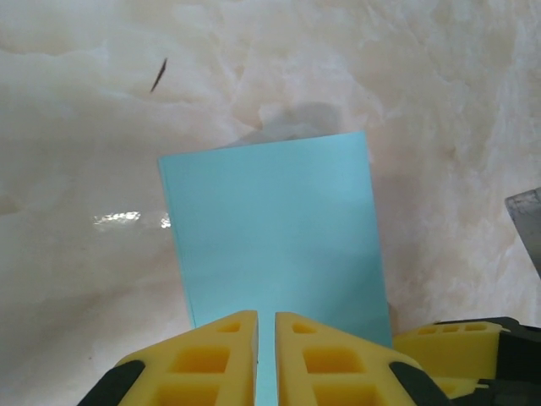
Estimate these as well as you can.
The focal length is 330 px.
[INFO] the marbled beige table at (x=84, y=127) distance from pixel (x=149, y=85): 2.5 cm
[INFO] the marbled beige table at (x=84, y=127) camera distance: 9.9 cm
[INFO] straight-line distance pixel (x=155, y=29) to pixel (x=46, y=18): 3.1 cm
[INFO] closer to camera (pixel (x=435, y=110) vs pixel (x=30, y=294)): Pixel (x=30, y=294)
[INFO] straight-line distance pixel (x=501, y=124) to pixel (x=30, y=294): 31.5 cm
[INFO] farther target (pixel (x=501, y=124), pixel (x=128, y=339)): Pixel (x=501, y=124)
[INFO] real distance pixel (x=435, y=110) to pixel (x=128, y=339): 20.7 cm
